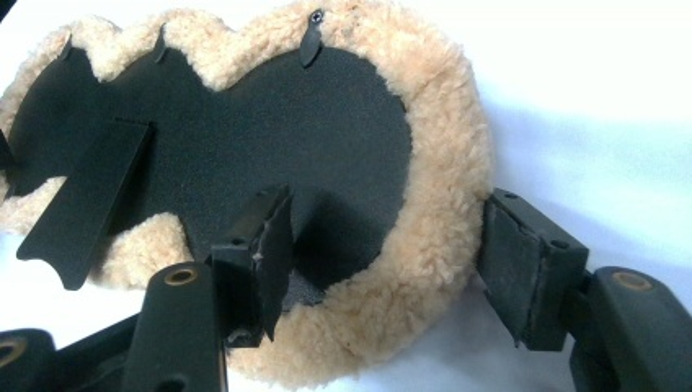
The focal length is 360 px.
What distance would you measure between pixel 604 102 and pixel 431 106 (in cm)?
6.7

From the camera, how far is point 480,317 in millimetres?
104

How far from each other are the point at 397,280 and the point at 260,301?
1.24 inches

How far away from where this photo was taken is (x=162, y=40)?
169 mm

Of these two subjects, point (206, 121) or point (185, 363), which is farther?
point (206, 121)

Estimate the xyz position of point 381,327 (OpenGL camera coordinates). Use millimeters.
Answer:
(8, -30, -82)

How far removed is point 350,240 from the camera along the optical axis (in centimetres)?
9.4

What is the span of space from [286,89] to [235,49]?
3.3 cm

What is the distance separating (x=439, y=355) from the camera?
0.105 meters

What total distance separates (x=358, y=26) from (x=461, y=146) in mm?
51

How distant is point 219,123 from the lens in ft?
0.447

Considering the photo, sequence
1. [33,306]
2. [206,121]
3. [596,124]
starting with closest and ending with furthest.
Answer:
[596,124] < [206,121] < [33,306]

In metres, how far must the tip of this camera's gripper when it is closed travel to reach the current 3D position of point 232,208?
0.046

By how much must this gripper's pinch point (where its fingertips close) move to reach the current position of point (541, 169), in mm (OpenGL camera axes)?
(54, 15, -1)

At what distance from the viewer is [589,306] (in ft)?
0.206

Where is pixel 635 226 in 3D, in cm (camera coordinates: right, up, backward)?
(8.1, -0.9, -9.8)

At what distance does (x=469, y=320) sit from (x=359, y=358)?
0.132 feet

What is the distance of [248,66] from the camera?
0.442 feet

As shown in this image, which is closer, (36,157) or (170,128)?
(170,128)

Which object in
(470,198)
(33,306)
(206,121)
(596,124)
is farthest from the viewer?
(33,306)

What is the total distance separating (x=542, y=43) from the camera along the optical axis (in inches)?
5.11

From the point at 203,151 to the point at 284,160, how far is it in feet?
0.140

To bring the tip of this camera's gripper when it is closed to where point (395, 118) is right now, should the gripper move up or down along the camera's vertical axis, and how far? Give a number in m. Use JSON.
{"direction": "up", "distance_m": 0.028}

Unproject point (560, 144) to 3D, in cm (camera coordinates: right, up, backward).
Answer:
(7.0, 1.7, -11.4)

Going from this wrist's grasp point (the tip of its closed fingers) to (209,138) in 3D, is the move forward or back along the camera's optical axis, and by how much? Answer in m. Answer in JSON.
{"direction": "forward", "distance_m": 0.024}

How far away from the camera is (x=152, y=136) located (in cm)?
15.9

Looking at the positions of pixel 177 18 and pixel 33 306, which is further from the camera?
pixel 33 306
